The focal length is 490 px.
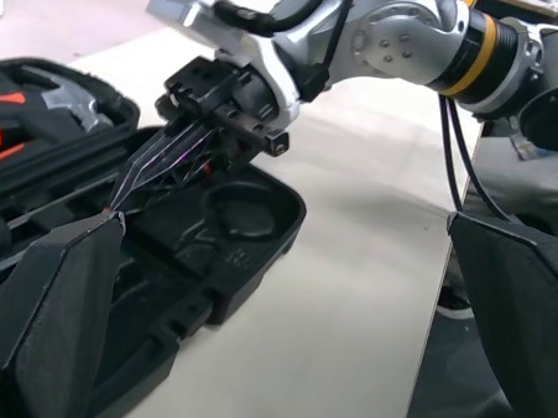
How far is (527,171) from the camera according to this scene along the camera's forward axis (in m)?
1.021

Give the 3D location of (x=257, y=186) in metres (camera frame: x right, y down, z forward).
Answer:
(-0.014, -0.015, 0.312)

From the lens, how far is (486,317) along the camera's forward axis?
3.56 inches

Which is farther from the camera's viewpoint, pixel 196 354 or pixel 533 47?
pixel 533 47

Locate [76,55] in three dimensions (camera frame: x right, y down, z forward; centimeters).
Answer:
(-20.3, -15.4, 47.0)

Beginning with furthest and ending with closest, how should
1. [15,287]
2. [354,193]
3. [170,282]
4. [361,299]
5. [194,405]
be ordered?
1. [354,193]
2. [361,299]
3. [170,282]
4. [194,405]
5. [15,287]

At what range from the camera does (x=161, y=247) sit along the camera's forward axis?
259 millimetres

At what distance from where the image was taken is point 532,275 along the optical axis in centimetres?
7.8

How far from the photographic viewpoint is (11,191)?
25.5 cm

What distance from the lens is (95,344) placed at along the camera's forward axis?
85 millimetres

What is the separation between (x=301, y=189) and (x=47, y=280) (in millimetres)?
298

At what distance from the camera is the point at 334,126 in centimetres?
45.7

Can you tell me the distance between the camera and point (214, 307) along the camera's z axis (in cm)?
23.9

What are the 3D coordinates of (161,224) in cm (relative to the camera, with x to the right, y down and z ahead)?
(-6.6, 0.9, 26.8)

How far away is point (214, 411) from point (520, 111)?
270 mm

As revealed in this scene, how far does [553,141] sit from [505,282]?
29.8 cm

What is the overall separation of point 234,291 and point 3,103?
0.711 ft

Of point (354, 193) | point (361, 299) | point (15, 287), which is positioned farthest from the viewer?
point (354, 193)

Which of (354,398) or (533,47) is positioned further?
(533,47)

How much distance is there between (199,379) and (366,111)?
0.352m

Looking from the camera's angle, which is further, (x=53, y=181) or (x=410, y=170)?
(x=410, y=170)

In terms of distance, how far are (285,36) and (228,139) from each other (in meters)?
0.069

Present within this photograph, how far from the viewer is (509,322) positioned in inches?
3.29
